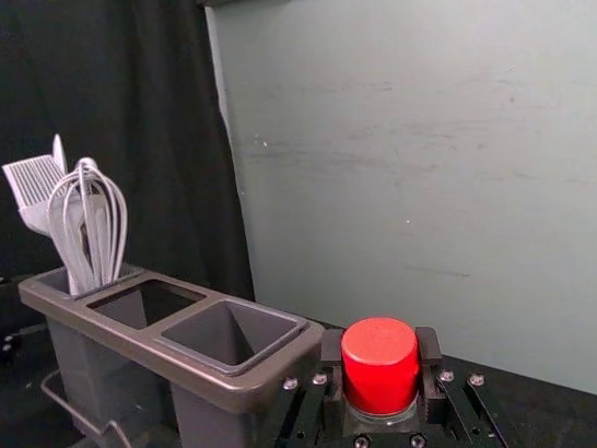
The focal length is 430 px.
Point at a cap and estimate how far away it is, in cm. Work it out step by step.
Position in the image: (379, 364)
Endpoints: (381, 317), (381, 415)
Apparent size = 415 - 317 = 98 px
Actual size ≈ 3.1 cm
Distance = focal length * actual size / apparent size = 430 * 3.1 / 98 = 13.6 cm
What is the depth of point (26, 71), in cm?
70.8
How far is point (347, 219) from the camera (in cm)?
82.8
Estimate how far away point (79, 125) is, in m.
0.767
